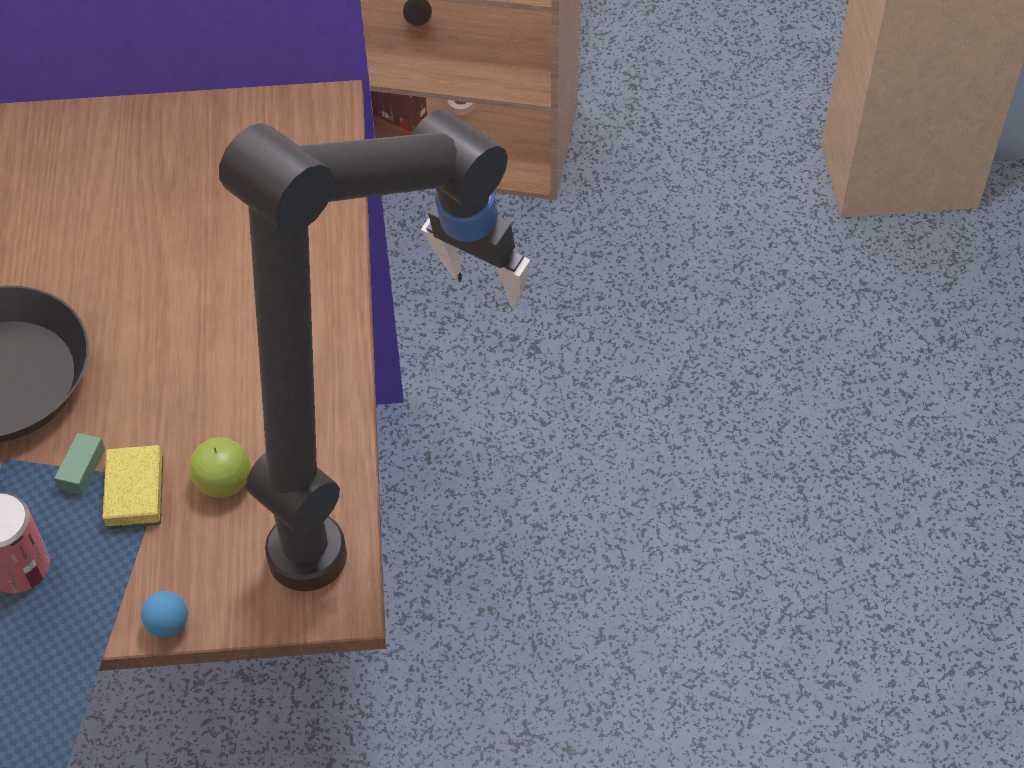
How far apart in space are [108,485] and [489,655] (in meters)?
0.966

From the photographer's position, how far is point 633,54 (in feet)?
12.144

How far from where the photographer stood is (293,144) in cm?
155.8

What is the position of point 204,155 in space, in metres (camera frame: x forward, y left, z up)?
(2.429, 0.432, 0.321)

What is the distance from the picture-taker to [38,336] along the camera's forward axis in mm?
2238

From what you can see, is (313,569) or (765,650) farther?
(765,650)

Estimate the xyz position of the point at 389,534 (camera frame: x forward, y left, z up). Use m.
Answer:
(3.004, 0.213, -0.261)

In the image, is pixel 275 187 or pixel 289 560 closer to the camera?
pixel 275 187

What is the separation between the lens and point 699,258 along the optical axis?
11.036 feet

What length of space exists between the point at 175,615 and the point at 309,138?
790 millimetres

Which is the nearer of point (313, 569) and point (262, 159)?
point (262, 159)

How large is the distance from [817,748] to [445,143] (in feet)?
4.742

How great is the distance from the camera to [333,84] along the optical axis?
2510mm

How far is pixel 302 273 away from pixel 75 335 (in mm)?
675

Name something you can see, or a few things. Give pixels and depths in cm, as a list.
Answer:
- sponge (133, 487): 207.1 cm

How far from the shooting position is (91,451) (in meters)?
2.105

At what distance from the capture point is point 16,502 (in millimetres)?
1963

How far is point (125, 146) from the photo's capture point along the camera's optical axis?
2.442 m
